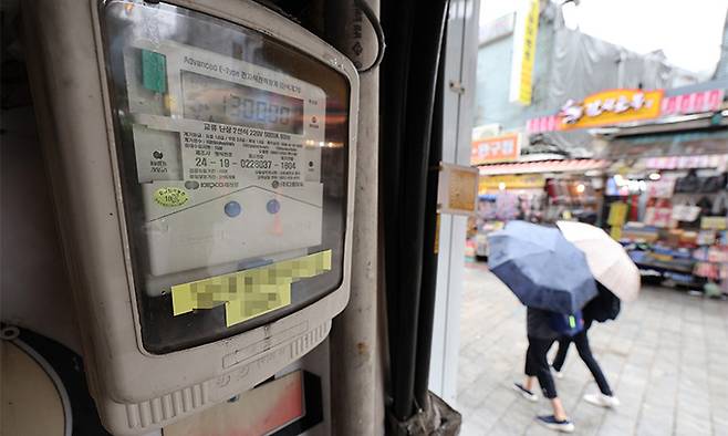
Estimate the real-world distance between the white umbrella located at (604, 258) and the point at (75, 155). 3.21 m.
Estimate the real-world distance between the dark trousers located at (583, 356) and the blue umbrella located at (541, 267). 1.15 m.
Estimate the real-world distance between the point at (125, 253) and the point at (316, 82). 0.59 m.
